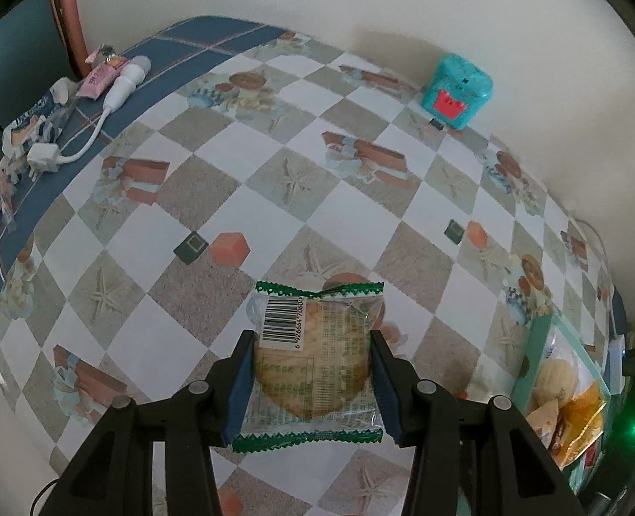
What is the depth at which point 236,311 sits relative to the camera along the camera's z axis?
7.19 inches

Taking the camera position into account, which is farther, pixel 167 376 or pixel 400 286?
pixel 400 286

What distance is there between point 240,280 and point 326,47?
0.401 m

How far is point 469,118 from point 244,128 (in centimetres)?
29.5

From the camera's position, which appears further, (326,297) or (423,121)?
(423,121)

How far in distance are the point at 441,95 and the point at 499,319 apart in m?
0.284

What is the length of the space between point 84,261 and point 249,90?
261mm

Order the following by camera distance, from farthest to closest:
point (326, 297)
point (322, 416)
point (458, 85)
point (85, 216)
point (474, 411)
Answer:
point (458, 85) → point (85, 216) → point (326, 297) → point (322, 416) → point (474, 411)

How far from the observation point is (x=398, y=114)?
0.978 ft

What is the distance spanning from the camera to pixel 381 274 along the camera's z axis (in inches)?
8.33

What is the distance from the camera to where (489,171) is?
29.5cm

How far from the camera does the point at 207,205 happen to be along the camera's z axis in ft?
0.684

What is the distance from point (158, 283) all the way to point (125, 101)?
0.275 meters

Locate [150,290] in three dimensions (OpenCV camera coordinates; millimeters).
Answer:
(-127, 24, 175)

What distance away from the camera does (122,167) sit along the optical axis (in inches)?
8.19

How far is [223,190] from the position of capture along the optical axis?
216 mm

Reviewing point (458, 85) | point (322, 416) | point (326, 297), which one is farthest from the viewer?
point (458, 85)

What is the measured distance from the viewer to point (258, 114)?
0.257m

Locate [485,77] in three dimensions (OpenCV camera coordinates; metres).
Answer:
(0.229, -0.247, 0.246)

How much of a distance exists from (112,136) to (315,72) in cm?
27.5

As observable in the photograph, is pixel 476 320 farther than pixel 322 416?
Yes

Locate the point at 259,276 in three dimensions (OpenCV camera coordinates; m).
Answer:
(-0.043, 0.013, 0.195)

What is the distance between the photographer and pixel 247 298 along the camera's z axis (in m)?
0.187
